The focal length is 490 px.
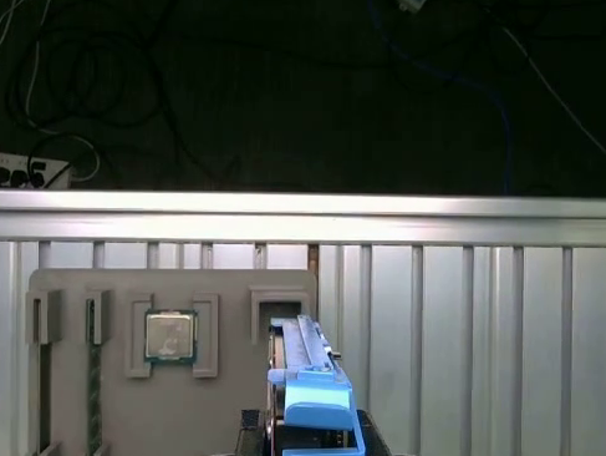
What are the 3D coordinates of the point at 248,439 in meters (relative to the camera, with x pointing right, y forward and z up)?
(-0.014, 0.128, -0.056)

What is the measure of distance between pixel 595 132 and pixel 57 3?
136.1 centimetres

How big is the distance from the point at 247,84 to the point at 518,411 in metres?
0.987

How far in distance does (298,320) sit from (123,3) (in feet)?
3.888

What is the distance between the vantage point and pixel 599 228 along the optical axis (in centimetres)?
39.0

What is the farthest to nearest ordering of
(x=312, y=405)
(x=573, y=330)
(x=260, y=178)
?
(x=260, y=178) → (x=573, y=330) → (x=312, y=405)

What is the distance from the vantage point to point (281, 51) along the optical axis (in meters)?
1.191

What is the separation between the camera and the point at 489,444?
378mm

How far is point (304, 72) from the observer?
1.195 m

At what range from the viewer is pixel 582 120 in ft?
4.112

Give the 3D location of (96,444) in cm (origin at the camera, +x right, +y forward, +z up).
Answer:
(-14.4, 33.3, -15.1)

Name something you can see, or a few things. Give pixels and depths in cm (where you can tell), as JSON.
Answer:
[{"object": "grey fixture tray", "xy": [177, 431], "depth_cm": 35.1}, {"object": "processor chip", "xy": [168, 338], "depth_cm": 33.9}, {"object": "disk", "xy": [306, 361]}, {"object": "ribbed tabletop", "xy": [507, 368], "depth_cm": 38.1}]

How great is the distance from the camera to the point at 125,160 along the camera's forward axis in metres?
1.167

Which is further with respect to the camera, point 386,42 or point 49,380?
point 386,42

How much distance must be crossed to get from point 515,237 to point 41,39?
120.5cm

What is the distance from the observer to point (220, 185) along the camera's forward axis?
1179 mm

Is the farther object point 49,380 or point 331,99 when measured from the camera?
point 331,99

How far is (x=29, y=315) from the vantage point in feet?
1.052
